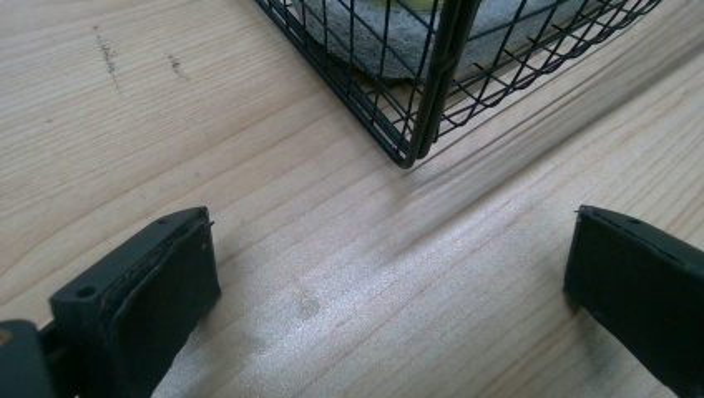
- real distance the point at (188,201) to the point at (200,340) (mm): 41
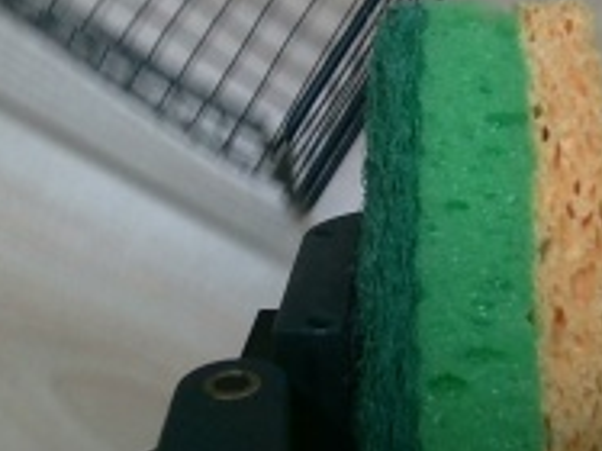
- real distance the point at (30,384) to the point at (30,78) (mm): 100
